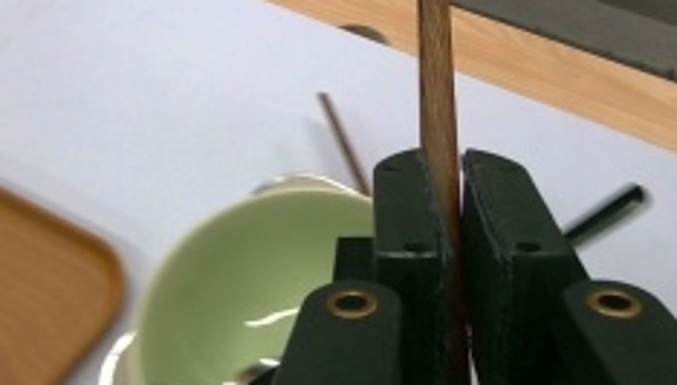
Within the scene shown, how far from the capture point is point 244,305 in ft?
0.908

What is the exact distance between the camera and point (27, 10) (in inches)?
17.44

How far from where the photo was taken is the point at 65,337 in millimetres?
290

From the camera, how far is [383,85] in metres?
0.402

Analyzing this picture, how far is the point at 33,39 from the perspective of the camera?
42.4 centimetres

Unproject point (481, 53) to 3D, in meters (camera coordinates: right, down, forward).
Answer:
(0.107, -0.103, 0.455)

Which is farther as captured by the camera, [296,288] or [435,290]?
[296,288]

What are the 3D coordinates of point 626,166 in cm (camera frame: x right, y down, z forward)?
(17.2, -1.5, 36.2)

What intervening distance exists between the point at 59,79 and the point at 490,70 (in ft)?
0.935

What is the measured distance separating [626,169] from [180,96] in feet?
0.893

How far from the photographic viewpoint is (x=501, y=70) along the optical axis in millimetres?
443

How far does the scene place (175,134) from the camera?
0.372 m

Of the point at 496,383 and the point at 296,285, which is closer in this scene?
the point at 496,383

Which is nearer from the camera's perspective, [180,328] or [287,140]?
[180,328]

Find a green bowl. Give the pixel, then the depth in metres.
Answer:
(241,296), 0.274 metres

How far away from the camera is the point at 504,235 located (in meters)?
0.079

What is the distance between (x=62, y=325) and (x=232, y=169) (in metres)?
0.115

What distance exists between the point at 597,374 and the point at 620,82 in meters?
0.430
